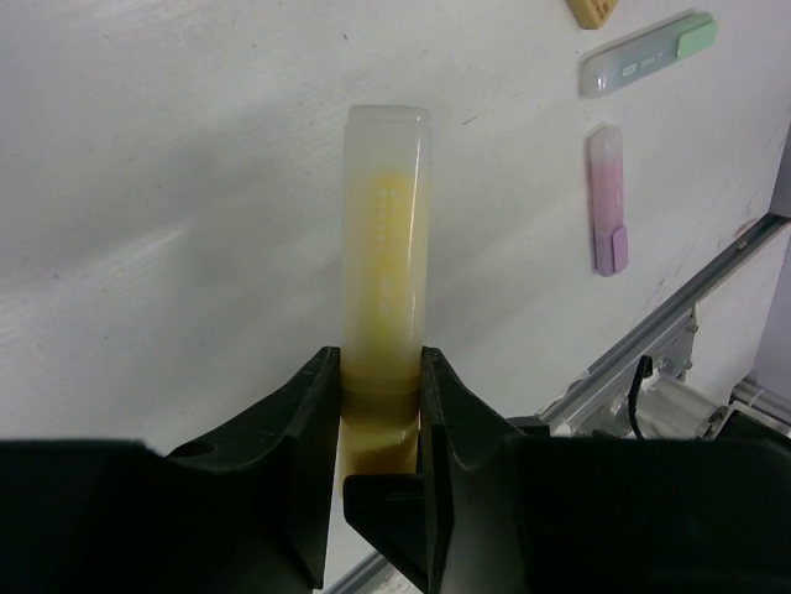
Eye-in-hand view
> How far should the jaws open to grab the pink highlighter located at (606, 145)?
21mm
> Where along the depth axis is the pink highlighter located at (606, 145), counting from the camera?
310mm
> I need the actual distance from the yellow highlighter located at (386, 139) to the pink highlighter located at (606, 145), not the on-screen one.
246mm
